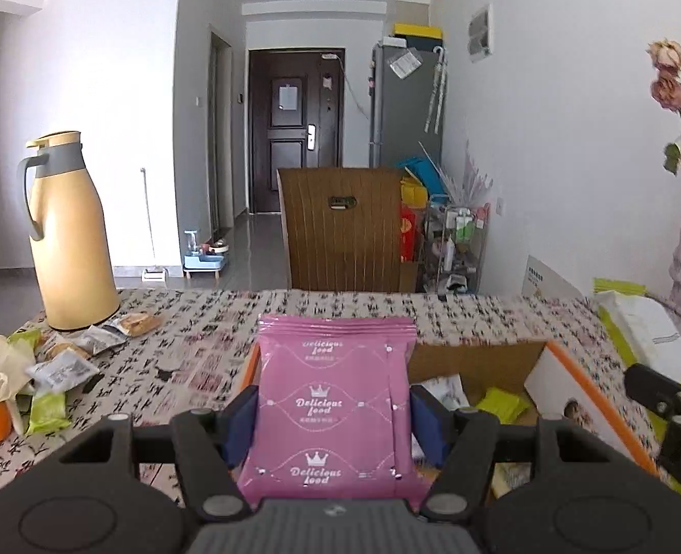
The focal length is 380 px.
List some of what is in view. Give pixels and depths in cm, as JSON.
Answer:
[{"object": "orange cardboard box", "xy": [595, 398], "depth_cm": 29.4}, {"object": "pink snack packet", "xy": [334, 408], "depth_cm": 13.2}, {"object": "yellow thermos", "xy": [70, 234], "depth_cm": 47.5}]

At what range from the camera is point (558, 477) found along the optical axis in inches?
2.32

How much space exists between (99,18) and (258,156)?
8.893ft

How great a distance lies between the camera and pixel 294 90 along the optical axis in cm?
428.0

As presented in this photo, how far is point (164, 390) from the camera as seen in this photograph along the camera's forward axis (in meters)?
0.400

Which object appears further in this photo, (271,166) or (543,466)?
(271,166)

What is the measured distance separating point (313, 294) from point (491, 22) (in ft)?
6.631

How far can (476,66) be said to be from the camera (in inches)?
80.35

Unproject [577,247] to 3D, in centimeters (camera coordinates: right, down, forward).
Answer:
(84.2, -11.7, 117.2)

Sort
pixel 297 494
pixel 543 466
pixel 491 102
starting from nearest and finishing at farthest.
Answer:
pixel 543 466
pixel 297 494
pixel 491 102

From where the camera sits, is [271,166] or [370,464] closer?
[370,464]

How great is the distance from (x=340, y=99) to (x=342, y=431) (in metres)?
4.760

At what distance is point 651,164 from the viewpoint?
765 mm

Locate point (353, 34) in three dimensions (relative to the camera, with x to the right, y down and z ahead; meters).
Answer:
(0.163, -2.944, 3.965)

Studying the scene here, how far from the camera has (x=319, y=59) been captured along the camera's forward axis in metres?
4.132

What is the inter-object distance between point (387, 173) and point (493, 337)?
2.625 ft

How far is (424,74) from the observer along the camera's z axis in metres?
2.686

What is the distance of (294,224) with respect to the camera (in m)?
1.137
